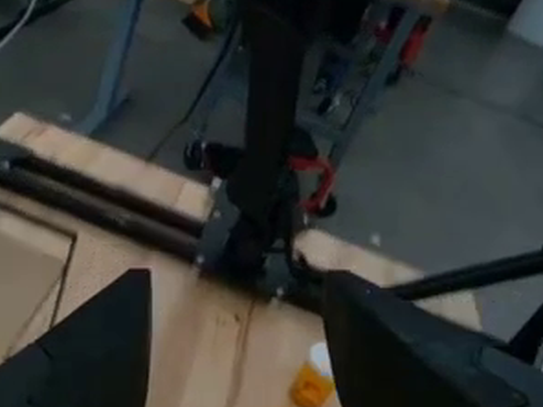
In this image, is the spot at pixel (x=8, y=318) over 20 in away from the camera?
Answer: No.
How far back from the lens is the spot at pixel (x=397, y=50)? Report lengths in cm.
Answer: 237.8 cm.
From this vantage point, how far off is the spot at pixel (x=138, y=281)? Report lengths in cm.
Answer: 9.5 cm.
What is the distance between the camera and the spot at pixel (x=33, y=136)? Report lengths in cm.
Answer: 85.0 cm.
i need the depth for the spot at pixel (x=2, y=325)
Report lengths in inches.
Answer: 15.8 in.
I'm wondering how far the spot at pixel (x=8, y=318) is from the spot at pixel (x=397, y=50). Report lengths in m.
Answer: 2.187 m.
